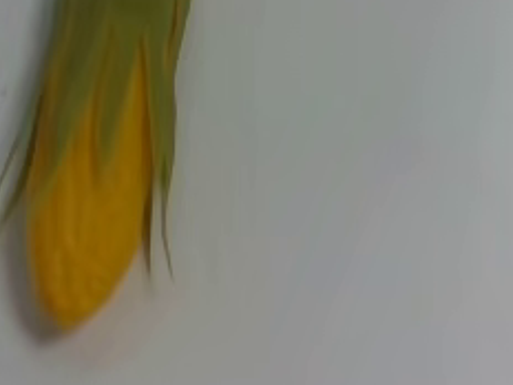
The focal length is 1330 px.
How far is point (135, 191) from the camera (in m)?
0.424
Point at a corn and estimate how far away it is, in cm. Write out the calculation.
Pixel: (107, 107)
Opposite edges: (33, 89), (176, 103)
Size in the image = √((176 − 33)² + (103 − 89)²) = 144 px
Real size ≈ 4.8 cm
Depth = focal length × real size ÷ size in the image = 1330 × 4.8 ÷ 144 = 44.3 cm
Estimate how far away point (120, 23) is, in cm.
45.0
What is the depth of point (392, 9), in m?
0.508
